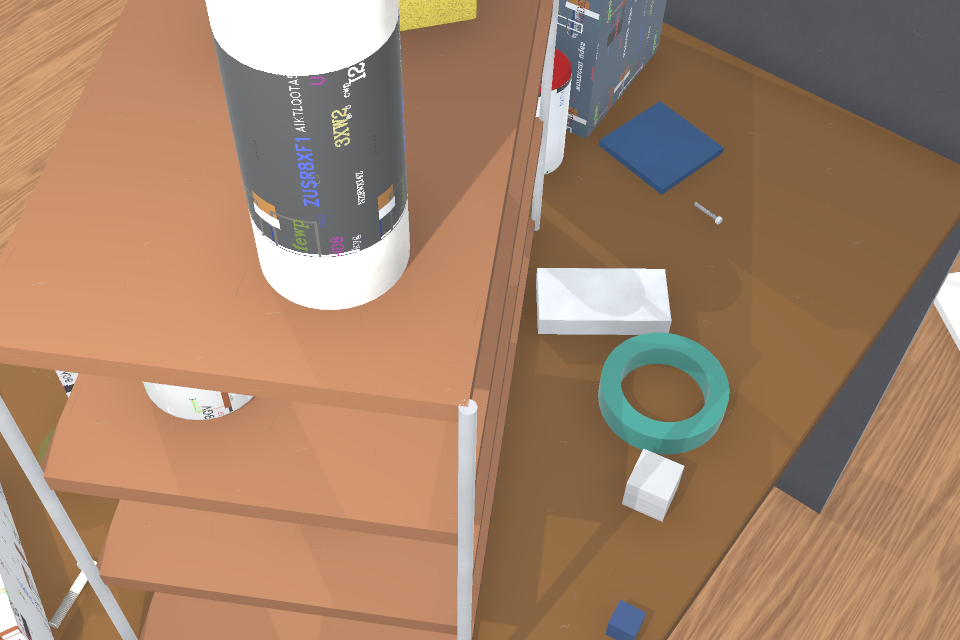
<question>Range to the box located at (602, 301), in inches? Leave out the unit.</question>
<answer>42.1</answer>
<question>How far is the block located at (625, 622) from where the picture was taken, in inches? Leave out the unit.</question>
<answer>35.1</answer>
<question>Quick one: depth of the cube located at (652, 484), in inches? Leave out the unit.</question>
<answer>37.2</answer>
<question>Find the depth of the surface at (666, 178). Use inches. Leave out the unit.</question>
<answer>46.6</answer>
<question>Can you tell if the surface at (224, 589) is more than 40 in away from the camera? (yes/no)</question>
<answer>no</answer>
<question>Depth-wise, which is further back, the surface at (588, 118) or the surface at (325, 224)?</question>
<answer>surface at (588, 118)</answer>
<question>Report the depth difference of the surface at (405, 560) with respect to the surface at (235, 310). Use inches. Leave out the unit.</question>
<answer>8.1</answer>
